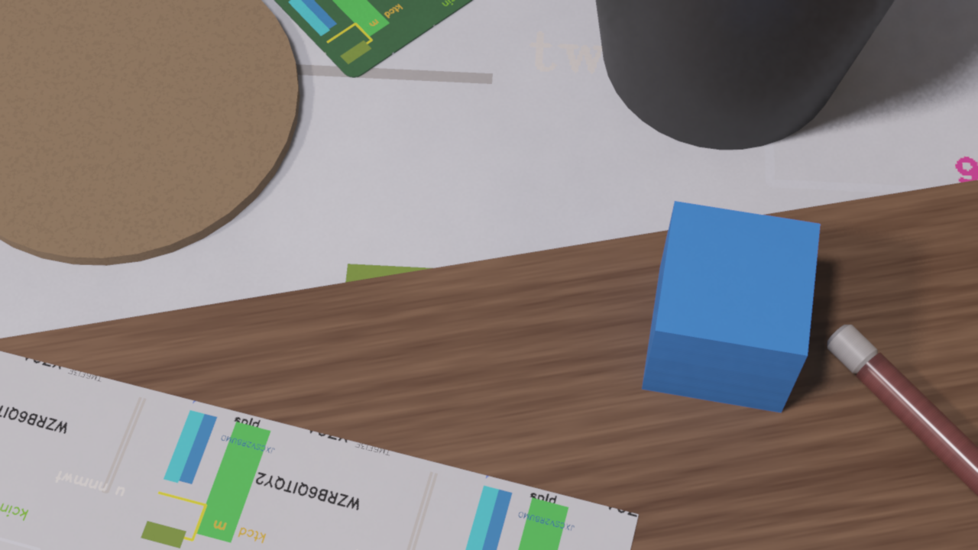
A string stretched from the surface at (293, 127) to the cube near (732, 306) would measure 0.126 m.
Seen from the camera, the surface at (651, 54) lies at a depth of 0.351 m.
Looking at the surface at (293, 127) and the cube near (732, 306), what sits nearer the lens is the cube near (732, 306).
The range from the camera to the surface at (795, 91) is 0.354 m.
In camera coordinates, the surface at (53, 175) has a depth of 0.375 m.
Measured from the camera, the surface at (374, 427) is 0.348 m away.
